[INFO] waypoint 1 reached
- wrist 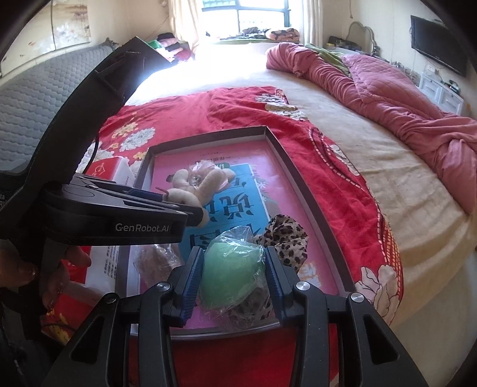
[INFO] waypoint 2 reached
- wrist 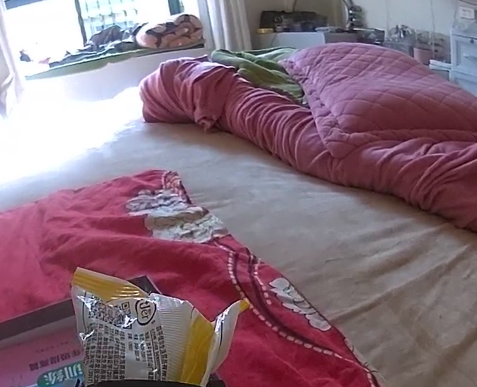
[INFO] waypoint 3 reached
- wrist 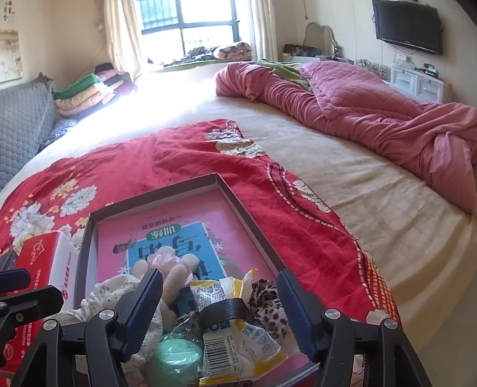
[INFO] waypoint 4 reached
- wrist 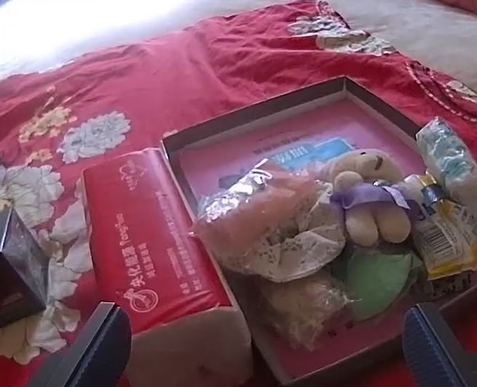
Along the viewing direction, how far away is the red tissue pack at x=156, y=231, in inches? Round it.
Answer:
11
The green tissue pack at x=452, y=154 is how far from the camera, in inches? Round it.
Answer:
12
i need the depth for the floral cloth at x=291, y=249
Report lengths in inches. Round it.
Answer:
11
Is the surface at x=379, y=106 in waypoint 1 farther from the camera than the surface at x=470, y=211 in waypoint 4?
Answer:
yes
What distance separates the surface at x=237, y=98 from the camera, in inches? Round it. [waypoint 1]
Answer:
20
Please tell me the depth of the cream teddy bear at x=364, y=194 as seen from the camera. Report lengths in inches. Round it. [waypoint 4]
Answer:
11
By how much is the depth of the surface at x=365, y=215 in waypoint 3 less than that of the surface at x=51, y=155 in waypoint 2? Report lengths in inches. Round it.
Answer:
28
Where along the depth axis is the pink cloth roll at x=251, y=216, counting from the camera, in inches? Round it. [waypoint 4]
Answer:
11
